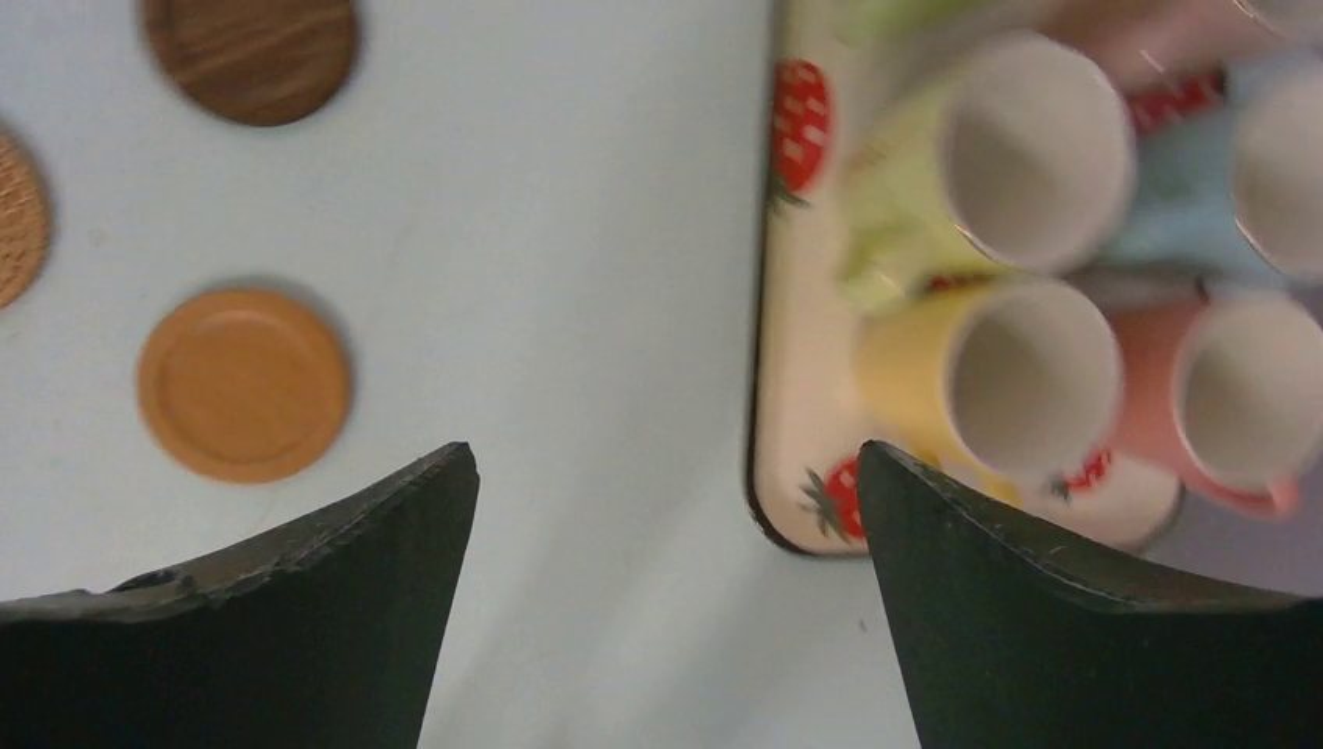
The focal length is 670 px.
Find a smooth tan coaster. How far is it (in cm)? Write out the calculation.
Location: (241, 365)
Edge pixels: (138, 386), (350, 386)
Size in the image = 350 - 138 = 212 px
Real size: about 9.2 cm
Distance from the camera = focal length * real size / size in the image = 670 * 9.2 / 212 = 29.1 cm
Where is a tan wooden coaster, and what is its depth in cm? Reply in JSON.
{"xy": [25, 245], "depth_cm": 28.8}
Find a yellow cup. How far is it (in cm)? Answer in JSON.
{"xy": [989, 365], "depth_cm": 32.3}
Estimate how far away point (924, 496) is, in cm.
10.8
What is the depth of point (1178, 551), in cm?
41.9
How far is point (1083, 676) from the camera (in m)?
0.067
